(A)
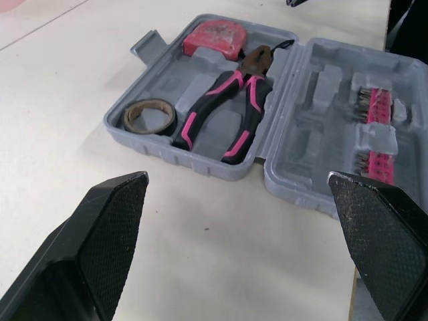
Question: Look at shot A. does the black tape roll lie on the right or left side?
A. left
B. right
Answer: A.

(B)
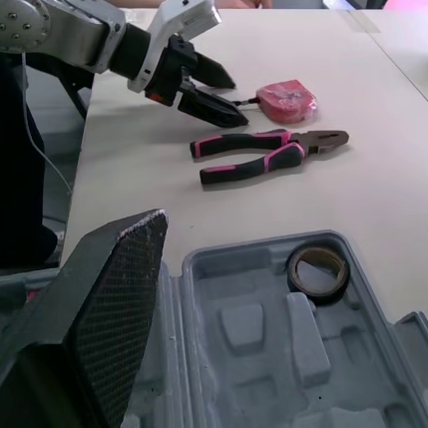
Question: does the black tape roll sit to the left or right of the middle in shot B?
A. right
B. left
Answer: A.

